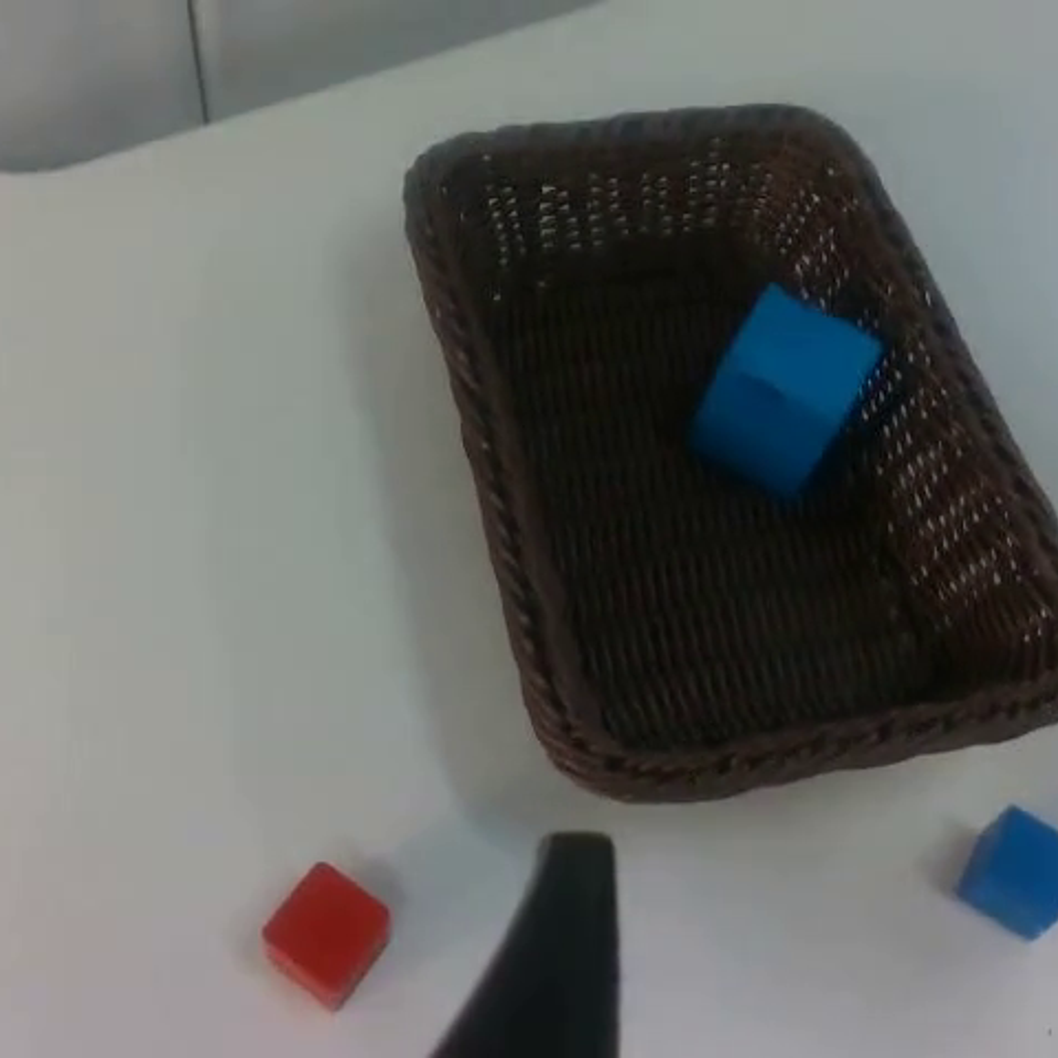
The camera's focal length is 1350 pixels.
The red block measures 1.3 inches across.
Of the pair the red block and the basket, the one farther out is the basket.
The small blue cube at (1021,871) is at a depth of 17.5 inches.
